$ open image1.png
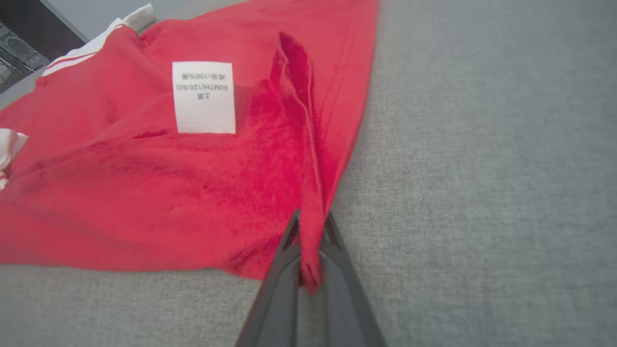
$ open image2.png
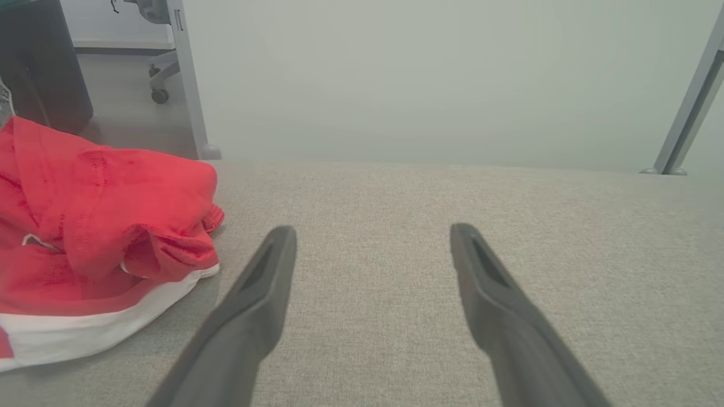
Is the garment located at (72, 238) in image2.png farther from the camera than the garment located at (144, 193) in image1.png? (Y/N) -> Y
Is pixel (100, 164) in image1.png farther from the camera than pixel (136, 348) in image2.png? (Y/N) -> N
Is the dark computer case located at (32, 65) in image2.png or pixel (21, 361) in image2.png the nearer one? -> pixel (21, 361) in image2.png
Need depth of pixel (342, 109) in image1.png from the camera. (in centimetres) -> around 11.9 cm
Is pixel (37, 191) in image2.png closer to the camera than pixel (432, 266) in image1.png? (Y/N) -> N
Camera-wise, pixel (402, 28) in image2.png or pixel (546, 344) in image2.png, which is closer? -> pixel (546, 344) in image2.png
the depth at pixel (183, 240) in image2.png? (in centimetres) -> around 21.5 cm
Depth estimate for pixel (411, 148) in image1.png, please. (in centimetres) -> around 10.6 cm
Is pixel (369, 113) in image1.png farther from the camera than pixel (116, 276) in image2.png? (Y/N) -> N
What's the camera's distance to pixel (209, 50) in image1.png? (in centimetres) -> around 17.9 cm
